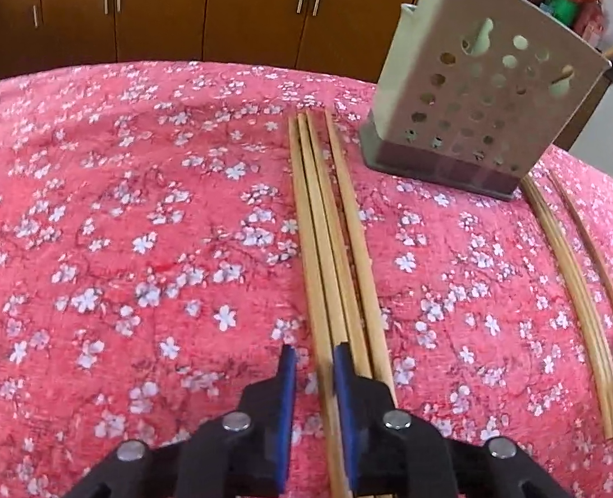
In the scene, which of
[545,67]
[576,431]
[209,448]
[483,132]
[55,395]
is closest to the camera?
[209,448]

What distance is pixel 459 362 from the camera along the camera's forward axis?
14.1 cm

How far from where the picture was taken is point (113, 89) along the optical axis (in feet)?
0.784

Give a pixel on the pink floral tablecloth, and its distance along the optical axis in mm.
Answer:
(92, 271), 136 mm

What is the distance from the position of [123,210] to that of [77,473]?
5.03 inches

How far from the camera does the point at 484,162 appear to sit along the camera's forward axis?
8.41 inches

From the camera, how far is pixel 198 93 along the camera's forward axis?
24.6cm

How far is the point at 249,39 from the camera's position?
1.143m

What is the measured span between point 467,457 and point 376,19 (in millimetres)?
1399

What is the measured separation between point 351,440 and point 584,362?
181 millimetres

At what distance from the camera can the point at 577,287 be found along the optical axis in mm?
188

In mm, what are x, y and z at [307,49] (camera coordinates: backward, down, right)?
(-1193, -785, 0)

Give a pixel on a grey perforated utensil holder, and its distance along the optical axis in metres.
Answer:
[479, 96], 0.172 metres

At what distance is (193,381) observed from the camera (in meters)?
0.117

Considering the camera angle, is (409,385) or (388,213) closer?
(409,385)

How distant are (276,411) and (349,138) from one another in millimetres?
206

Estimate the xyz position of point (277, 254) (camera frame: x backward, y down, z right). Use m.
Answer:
(-0.161, 0.002, -0.013)

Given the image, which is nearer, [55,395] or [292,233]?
[55,395]

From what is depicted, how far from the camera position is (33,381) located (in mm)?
99
